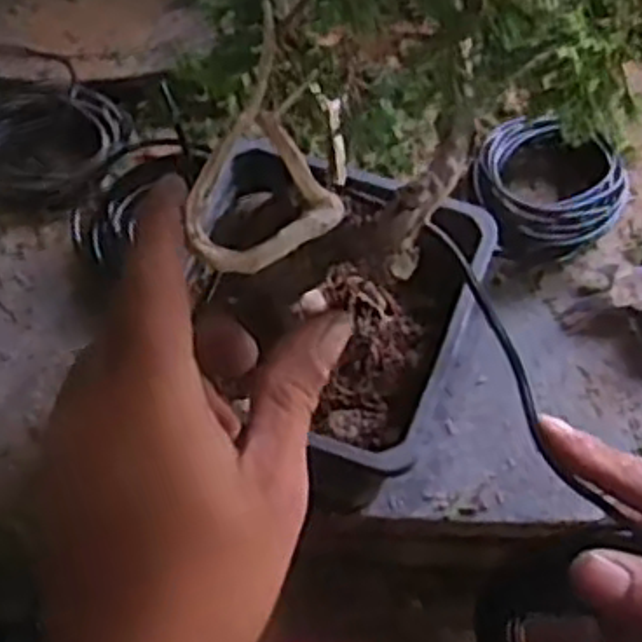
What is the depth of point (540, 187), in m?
0.448
